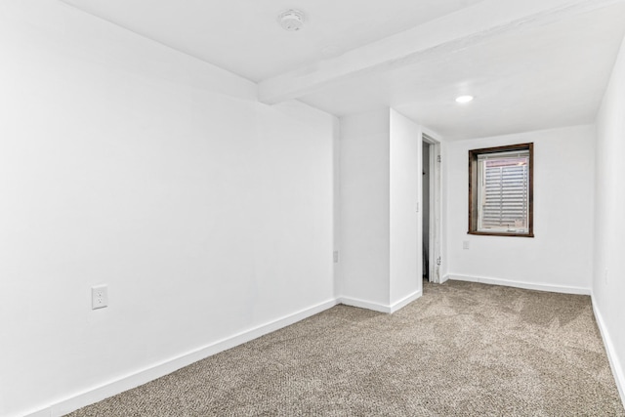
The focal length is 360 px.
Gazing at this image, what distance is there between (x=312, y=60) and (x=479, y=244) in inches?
152

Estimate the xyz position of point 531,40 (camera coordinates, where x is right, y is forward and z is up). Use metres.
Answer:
(1.33, 2.18, 1.02)

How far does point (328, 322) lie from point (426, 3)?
2.64 m

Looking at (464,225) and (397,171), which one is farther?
(464,225)

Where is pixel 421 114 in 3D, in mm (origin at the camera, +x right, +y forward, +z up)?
(1166, 3842, 1004)

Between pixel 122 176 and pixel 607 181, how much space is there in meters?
3.56

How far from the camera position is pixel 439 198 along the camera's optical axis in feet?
16.6

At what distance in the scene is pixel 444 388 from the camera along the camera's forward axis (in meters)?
2.16

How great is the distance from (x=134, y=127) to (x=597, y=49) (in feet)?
9.67

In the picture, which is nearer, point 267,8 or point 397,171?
point 267,8

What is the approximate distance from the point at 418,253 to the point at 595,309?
178 cm

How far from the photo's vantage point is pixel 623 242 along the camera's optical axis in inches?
83.6

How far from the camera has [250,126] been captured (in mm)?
2949

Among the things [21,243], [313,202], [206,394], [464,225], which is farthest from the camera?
[464,225]

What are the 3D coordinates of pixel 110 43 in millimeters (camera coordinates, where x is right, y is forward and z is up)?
(-1173, 2086, 960)

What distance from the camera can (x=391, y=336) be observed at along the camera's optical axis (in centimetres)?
300

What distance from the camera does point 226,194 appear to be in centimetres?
275

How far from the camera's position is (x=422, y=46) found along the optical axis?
6.72 feet

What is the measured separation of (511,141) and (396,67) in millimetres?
3297

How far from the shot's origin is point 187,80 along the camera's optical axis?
2492mm

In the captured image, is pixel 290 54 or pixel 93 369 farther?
pixel 290 54

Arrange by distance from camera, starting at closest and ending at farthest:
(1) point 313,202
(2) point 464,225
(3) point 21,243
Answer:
(3) point 21,243, (1) point 313,202, (2) point 464,225

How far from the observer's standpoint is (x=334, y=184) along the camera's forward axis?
392 centimetres
